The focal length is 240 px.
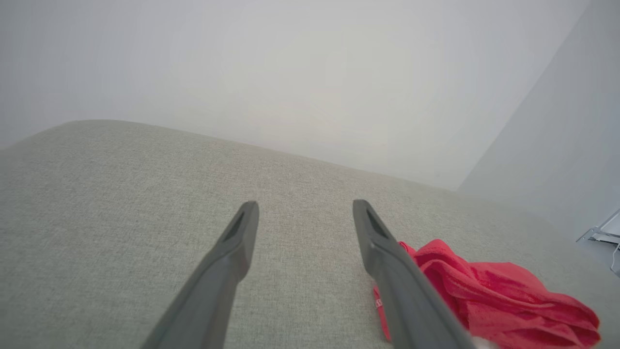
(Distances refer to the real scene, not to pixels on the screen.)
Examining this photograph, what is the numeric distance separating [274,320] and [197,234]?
0.320 ft

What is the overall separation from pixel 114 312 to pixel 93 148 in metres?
0.215

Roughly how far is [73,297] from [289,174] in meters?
0.224

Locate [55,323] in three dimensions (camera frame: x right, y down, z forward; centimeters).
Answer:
(-15.6, 9.6, 13.5)

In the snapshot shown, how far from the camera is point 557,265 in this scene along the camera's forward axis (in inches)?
12.05

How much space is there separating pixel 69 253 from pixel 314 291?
18.9 centimetres

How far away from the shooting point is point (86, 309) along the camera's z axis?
0.145 metres

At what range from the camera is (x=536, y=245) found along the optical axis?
33.0cm

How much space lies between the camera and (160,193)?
0.775 feet

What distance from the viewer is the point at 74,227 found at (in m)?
0.186

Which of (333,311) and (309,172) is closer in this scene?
(333,311)

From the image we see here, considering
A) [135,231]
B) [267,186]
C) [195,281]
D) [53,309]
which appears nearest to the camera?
[195,281]

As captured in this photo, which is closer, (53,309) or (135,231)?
(53,309)

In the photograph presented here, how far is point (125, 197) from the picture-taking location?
0.730 feet

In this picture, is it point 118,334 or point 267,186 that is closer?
point 118,334

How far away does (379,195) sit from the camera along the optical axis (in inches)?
12.75

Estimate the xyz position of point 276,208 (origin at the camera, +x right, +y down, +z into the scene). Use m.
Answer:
(-0.035, 0.044, 0.256)

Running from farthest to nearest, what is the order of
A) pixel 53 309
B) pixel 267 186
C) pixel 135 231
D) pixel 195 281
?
1. pixel 267 186
2. pixel 135 231
3. pixel 53 309
4. pixel 195 281

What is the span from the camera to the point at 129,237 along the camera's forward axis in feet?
0.626

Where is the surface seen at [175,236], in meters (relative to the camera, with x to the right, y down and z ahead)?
(-0.114, 0.059, 0.203)

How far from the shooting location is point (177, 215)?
0.219m

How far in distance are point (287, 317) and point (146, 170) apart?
0.701ft

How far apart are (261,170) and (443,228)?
0.799ft
